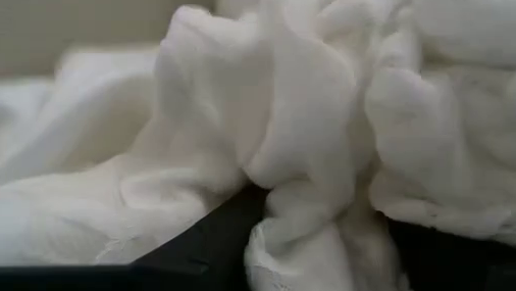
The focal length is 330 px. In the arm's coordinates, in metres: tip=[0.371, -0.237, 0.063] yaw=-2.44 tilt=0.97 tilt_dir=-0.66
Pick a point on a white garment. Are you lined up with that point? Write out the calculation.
White garment: pixel (306, 214)
Going straight down, the gripper lands at: (324, 195)
Gap right in the image ≈ -0.001 m
Gap up in the image ≈ -0.015 m
Image right, in the arm's axes = (cos(yaw), sin(yaw)) = (cos(-2.44), sin(-2.44)) = (-0.764, -0.645)
Image up, in the arm's axes = (-sin(yaw), cos(yaw)) = (0.645, -0.764)
Move = gap right × image right + gap up × image up = -0.001 × (-0.764, -0.645) + (-0.015) × (0.645, -0.764) = (-0.009, 0.012) m
New position = tip + move = (0.371, -0.237) + (-0.009, 0.012) = (0.362, -0.225) m
Length of the move = √((-0.009)² + 0.012²) = 0.015 m
Lined up (within 0.02 m)? 0.015 < 0.02, so yes
